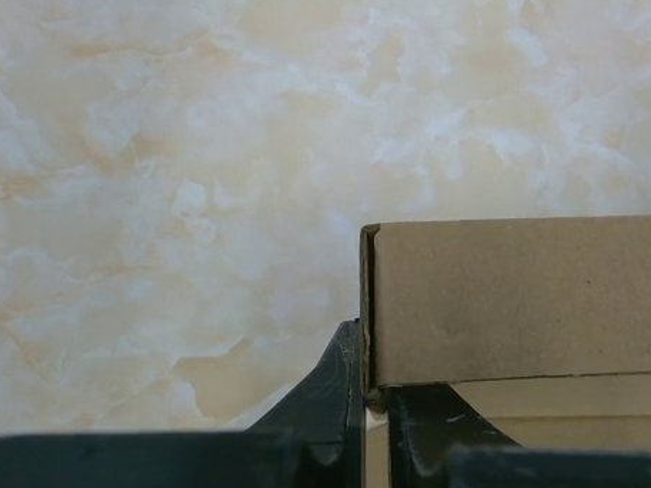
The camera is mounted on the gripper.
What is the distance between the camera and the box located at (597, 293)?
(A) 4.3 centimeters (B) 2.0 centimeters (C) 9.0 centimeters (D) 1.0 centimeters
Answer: (C) 9.0 centimeters
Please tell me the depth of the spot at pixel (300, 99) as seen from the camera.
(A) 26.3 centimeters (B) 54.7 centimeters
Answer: (A) 26.3 centimeters
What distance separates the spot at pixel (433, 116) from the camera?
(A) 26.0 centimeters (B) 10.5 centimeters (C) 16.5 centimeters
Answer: (A) 26.0 centimeters
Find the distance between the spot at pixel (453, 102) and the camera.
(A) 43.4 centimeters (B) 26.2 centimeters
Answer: (B) 26.2 centimeters
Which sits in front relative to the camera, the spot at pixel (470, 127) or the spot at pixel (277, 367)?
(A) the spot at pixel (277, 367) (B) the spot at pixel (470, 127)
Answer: (A) the spot at pixel (277, 367)
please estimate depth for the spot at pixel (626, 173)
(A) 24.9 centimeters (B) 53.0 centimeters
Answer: (A) 24.9 centimeters
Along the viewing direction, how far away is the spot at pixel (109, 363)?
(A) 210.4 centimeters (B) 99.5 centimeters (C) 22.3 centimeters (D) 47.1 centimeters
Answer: (C) 22.3 centimeters
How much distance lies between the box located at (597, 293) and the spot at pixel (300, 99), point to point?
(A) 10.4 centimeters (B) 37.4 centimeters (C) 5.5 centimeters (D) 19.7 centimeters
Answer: (D) 19.7 centimeters
